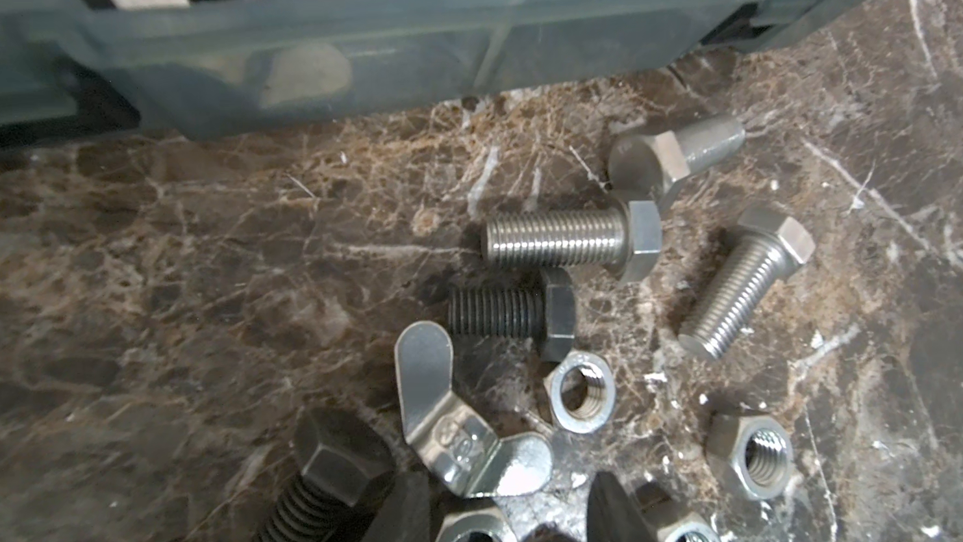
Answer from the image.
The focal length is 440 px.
How much further along its pointing direction must the tool tip go to reach the level of the shiny silver loose wing nut seen at column 462, row 416? Answer: Approx. 0.7 in
Please estimate the fingertips' distance from the black hex-head screw seen at column 321, row 505. Answer: Approx. 1.6 in
Which direction, left or right, aligns the end effector with the shiny silver loose wing nut seen at column 462, row 416? Answer: Left
